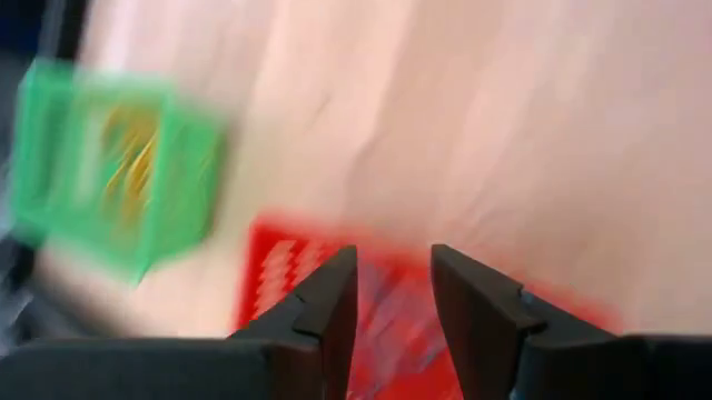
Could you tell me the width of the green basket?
15.2 centimeters
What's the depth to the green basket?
28.8 centimeters
